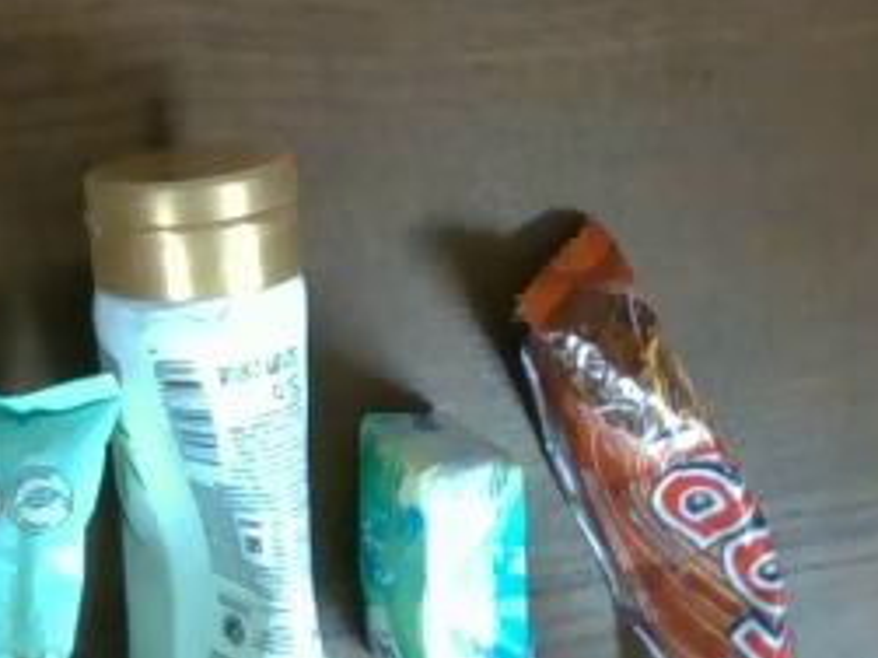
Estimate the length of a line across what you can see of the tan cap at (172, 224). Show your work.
Real span: about 4.6 cm
Endpoints: (90, 229), (296, 218)
Span in the image = sqrt((296 - 90)^2 + (229 - 218)^2) = 206 px
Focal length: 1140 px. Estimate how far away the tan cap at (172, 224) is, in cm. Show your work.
Distance = focal length * real span / span in the image = 1140 * 4.6 / 206 = 25.5 cm
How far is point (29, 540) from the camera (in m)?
0.25
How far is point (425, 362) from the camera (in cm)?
32.3
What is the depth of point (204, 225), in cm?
24.5
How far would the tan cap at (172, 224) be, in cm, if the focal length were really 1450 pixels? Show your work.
Distance = focal length * real span / span in the image = 1450 * 4.6 / 206 = 32.4 cm
